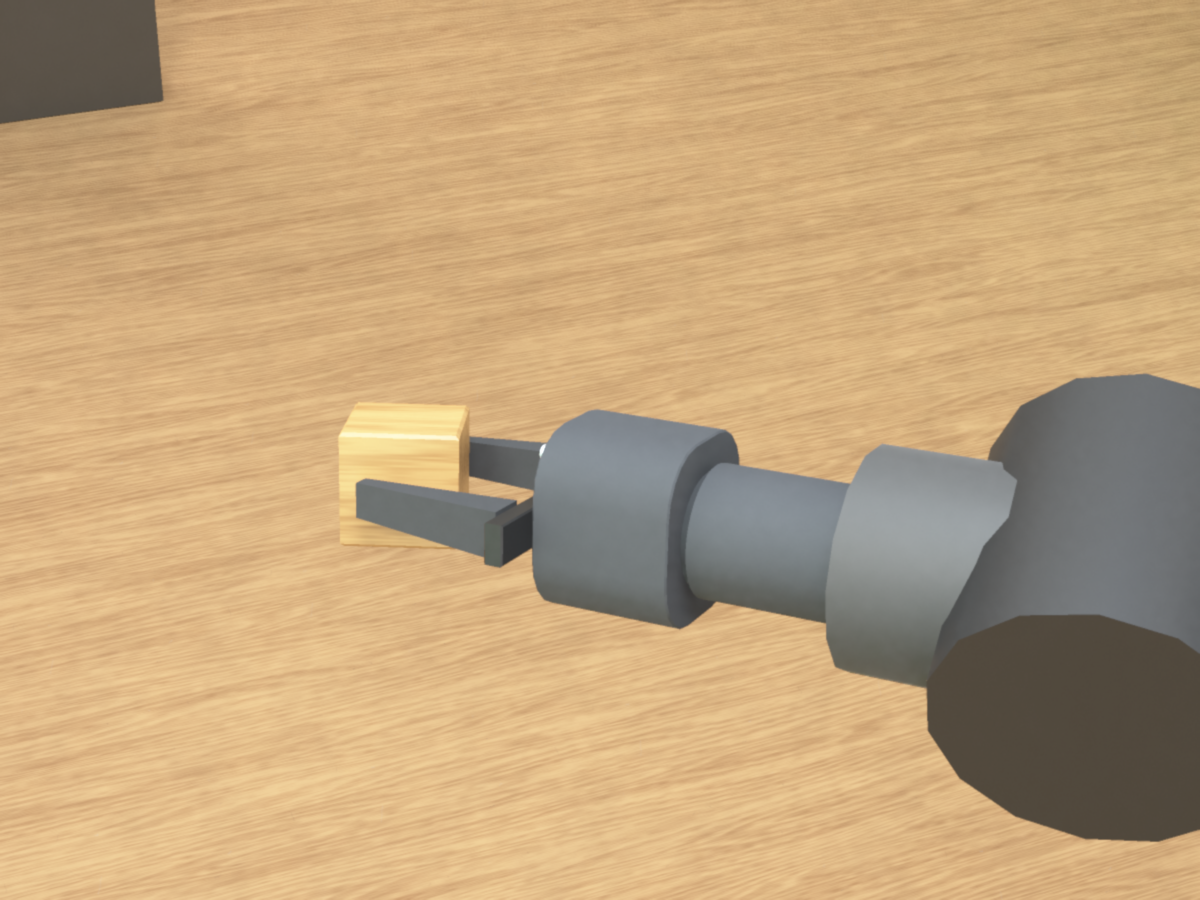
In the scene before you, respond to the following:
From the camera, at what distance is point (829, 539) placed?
538 millimetres

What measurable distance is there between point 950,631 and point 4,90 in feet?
6.80

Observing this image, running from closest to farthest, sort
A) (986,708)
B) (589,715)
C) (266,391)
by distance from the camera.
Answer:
1. (986,708)
2. (589,715)
3. (266,391)

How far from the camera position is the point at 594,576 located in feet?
1.85

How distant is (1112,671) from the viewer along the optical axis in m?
0.48

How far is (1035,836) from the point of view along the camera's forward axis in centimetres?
176.3

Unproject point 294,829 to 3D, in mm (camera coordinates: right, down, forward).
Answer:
(-264, 328, 1705)

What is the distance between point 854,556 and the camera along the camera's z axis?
20.54 inches

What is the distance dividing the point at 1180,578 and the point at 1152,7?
2.50 metres

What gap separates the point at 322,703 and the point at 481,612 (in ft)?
0.60

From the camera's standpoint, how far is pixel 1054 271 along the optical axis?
7.700 feet

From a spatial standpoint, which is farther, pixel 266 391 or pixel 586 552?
pixel 266 391

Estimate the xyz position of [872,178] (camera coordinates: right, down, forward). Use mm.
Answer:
(339, -337, 2450)

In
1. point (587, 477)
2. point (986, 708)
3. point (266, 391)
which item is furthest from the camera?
point (266, 391)

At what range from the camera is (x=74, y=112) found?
2406 millimetres

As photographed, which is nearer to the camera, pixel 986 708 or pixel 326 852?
pixel 986 708

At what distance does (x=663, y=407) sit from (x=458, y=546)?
5.107 feet

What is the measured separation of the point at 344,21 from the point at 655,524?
216.4 centimetres

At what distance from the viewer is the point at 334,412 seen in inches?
81.75

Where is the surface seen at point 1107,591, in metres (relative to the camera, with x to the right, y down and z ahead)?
(0.121, 0.034, 0.470)

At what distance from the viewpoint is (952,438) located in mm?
2125

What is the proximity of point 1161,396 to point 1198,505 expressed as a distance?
40 millimetres

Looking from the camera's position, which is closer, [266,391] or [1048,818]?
[1048,818]
